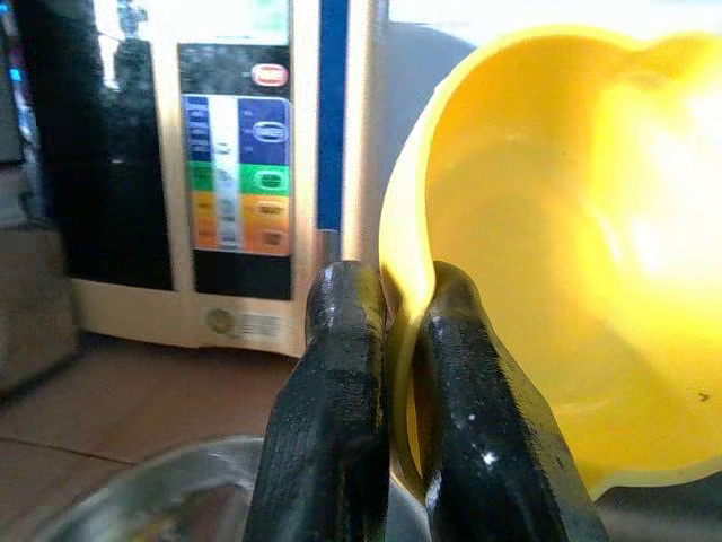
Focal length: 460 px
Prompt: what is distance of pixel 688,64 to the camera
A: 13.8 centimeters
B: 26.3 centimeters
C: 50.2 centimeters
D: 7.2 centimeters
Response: A

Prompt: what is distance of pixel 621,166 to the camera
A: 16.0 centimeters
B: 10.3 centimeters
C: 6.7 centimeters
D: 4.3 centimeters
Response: A

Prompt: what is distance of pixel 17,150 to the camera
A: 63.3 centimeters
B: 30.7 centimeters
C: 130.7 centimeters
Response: B

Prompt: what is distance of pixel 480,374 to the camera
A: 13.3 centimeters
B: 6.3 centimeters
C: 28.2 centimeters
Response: B

